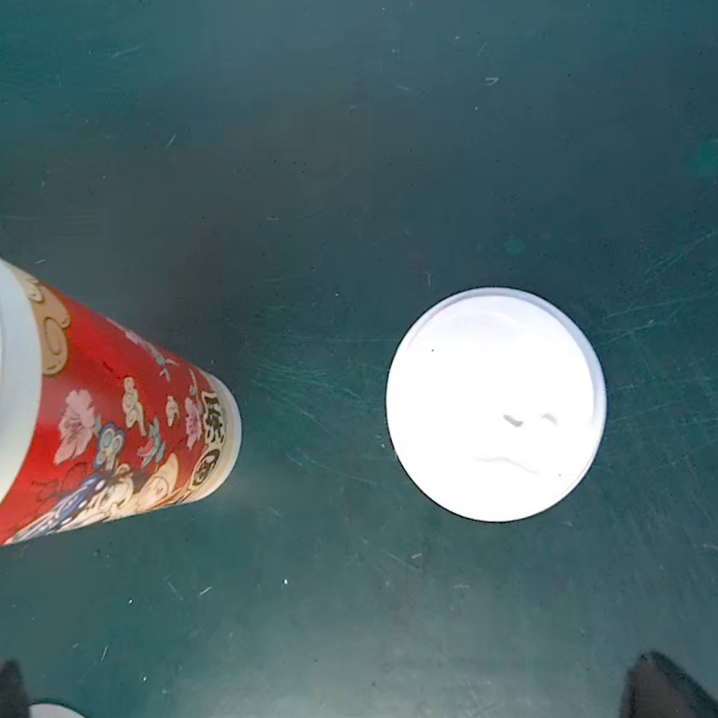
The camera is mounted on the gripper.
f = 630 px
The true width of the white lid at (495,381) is 8.8 cm.
